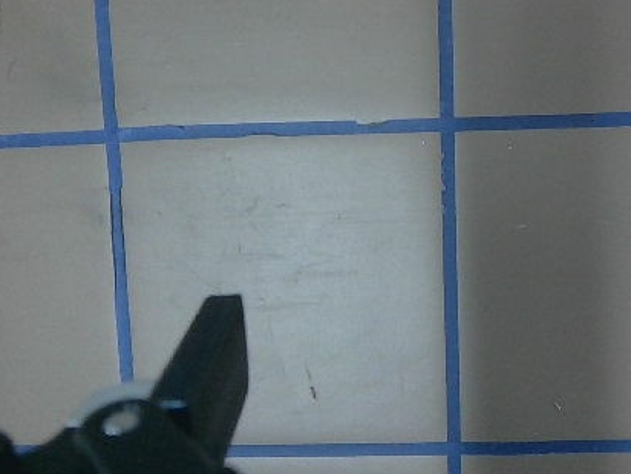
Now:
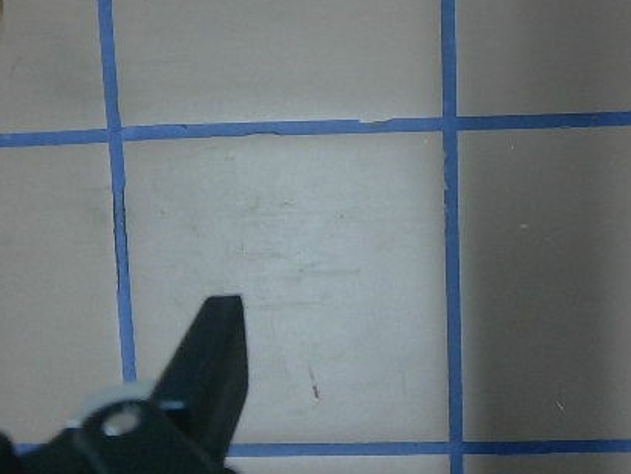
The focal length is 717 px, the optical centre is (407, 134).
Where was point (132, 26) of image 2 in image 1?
[129, 27]
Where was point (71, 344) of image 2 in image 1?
[69, 345]
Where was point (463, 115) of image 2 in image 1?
[460, 116]
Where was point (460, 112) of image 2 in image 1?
[457, 113]
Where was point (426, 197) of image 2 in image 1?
[424, 197]
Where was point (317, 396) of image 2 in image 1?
[315, 397]
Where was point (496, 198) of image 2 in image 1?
[494, 199]
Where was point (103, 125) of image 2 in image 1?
[100, 126]
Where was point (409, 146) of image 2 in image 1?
[407, 147]
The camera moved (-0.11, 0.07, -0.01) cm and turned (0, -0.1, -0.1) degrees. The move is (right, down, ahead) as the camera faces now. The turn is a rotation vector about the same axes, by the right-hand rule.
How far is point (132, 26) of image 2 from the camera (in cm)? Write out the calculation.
Match in image 1: (129, 27)
Lens distortion: small
Corrected for the turn = (129, 27) rotated by (0, 0.1, 0.1) degrees = (131, 27)
Shift in x = 131 - 132 = -1 px, too small to triangulate
Depth by eye ≈ 50.4 cm
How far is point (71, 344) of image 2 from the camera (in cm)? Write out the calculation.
Match in image 1: (69, 345)
Lens distortion: small
Corrected for the turn = (69, 345) rotated by (0, 0.1, 0.1) degrees = (70, 344)
Shift in x = 70 - 71 = -1 px, too small to triangulate
Depth by eye ≈ 53.0 cm
